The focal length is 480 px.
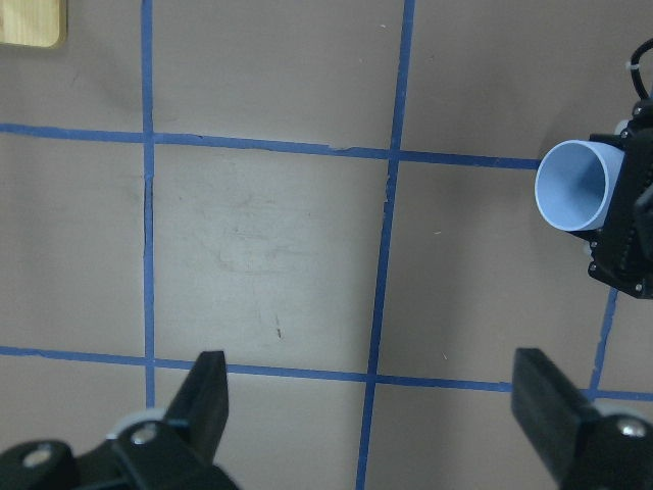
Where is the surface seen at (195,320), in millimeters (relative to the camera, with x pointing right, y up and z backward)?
(-146, -80, -499)

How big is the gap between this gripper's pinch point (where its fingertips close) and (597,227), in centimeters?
27.3

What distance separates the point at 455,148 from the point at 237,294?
0.860 feet

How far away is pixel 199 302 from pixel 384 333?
195 millimetres

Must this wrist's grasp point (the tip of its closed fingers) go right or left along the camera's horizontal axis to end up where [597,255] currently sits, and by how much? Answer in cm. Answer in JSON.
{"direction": "right", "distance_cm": 15.6}

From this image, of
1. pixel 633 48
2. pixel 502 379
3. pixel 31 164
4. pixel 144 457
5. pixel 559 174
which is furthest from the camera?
pixel 502 379

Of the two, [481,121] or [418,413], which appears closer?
[481,121]

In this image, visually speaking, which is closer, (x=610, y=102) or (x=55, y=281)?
(x=610, y=102)

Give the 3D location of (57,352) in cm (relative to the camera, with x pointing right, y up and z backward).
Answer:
(-29.7, -11.7, -51.0)

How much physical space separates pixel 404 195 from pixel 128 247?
11.14 inches

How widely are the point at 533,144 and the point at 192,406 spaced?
0.43m

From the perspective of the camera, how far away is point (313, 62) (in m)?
0.44

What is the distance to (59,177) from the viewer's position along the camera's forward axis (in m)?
0.47

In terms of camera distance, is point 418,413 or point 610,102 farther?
point 418,413

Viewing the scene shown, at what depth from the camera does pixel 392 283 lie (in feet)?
1.60

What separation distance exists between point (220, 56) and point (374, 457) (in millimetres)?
448

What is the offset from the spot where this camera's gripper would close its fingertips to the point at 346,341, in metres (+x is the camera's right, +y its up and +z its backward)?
(0.001, -0.065, -0.343)

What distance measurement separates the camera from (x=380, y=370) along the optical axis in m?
0.51

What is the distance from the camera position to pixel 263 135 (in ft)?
1.50

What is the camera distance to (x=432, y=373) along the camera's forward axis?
509 millimetres

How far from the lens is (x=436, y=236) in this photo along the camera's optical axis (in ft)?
1.56

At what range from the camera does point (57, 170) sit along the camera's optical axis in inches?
18.39

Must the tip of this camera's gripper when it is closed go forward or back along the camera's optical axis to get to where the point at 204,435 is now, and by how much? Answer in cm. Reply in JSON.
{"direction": "back", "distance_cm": 3.9}

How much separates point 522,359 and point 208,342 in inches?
16.51

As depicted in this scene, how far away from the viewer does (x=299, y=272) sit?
0.49 m

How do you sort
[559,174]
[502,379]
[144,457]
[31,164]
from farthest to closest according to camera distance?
[502,379]
[31,164]
[559,174]
[144,457]

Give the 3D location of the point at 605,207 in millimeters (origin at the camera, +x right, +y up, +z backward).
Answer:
(195, 26, -343)
